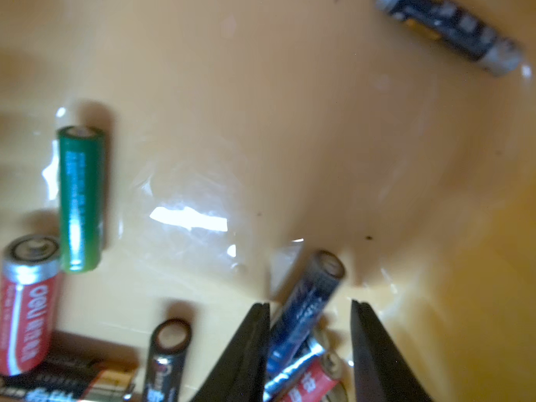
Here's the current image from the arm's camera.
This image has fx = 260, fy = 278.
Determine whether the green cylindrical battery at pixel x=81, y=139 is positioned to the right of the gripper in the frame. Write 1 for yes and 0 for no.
0
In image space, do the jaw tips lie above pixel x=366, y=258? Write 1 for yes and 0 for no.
0
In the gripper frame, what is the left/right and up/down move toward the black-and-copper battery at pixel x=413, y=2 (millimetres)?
right: 25 millimetres, then up: 93 millimetres
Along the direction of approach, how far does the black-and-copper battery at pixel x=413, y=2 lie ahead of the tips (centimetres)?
around 1 centimetre
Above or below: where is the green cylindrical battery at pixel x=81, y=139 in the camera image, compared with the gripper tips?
above
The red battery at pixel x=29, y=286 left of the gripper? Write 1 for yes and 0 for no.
1
